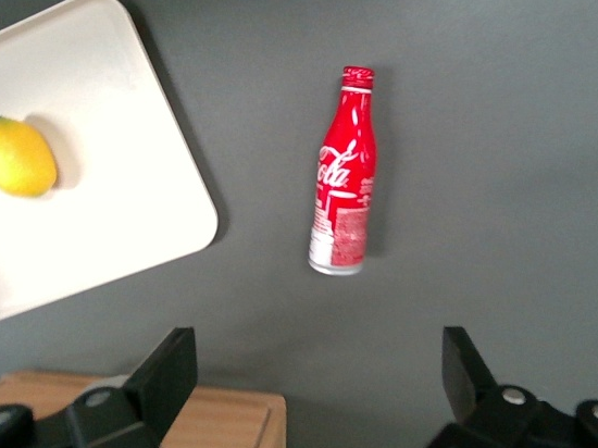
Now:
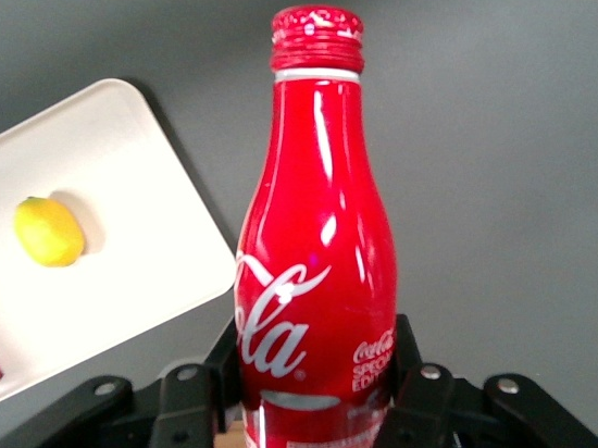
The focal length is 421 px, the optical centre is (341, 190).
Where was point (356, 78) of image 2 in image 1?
moved
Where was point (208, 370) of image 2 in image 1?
on the gripper
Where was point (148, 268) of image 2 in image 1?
[124, 211]
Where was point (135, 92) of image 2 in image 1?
[122, 12]
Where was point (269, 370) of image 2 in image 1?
moved
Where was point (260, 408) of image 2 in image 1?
moved
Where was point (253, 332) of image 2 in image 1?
moved
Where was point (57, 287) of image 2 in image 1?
[28, 220]
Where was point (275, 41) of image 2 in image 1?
moved
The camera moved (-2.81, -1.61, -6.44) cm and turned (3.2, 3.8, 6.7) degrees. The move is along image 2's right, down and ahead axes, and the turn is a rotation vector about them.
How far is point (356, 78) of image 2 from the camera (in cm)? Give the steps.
Same point in image 1: it moved, so can't triangulate
Depth by eye: about 12.0 cm
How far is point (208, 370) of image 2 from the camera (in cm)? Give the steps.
Same point in image 1: it moves with the camera, so can't triangulate
Depth by eye: about 11.0 cm
